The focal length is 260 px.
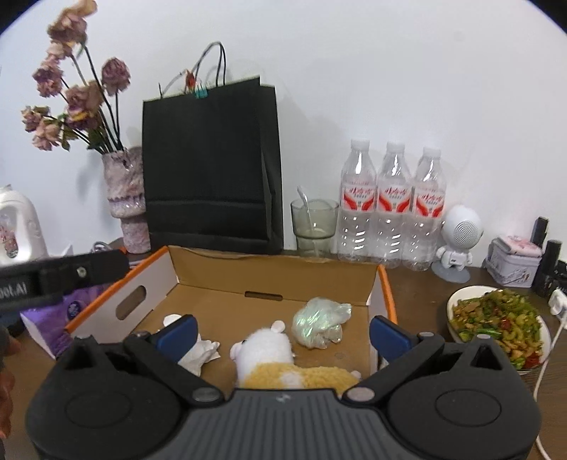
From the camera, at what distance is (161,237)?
18.99 inches

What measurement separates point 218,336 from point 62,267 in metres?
0.245

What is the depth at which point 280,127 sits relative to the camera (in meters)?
0.458

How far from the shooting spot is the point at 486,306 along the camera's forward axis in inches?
10.89

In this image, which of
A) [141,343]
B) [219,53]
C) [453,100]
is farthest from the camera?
[219,53]

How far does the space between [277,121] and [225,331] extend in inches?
13.98

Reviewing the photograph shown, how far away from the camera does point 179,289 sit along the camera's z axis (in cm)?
41.1

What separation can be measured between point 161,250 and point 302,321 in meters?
0.252

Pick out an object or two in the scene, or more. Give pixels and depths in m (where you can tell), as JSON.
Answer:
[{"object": "open cardboard box", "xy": [273, 274], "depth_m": 0.372}, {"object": "white robot-shaped speaker", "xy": [459, 241], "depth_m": 0.390}, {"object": "crumpled white tissue", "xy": [200, 354], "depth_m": 0.264}, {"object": "crumpled clear plastic bag", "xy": [319, 324]}, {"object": "spoon", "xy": [304, 197], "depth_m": 0.504}, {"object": "black paper bag", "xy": [209, 166], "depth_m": 0.410}]

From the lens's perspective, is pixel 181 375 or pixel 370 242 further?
pixel 370 242

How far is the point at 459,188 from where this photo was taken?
41.3cm

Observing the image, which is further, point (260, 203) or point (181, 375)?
point (260, 203)

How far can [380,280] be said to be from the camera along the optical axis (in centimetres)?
31.1

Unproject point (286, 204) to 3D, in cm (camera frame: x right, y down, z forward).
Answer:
(0.4, -10.0, 51.9)

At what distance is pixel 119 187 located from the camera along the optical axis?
46.4 centimetres

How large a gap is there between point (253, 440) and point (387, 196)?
43.1cm

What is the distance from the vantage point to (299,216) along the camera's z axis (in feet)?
1.552

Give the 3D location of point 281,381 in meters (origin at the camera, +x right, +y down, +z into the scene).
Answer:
(-0.002, 0.100, 0.191)
